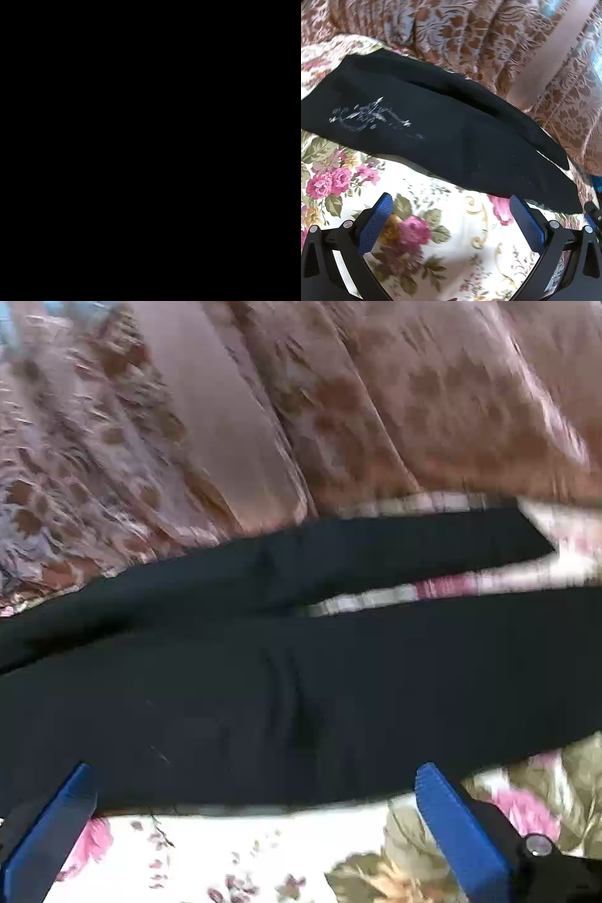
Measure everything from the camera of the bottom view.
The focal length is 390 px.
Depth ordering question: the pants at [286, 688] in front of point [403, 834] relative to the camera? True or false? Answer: False.
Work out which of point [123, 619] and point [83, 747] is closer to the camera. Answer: Point [83, 747].
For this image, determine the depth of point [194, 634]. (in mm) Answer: 313 mm.
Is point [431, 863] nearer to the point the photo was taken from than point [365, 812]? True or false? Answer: True.
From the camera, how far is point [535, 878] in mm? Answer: 52 mm.
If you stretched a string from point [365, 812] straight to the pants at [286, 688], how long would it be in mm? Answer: 96 mm.
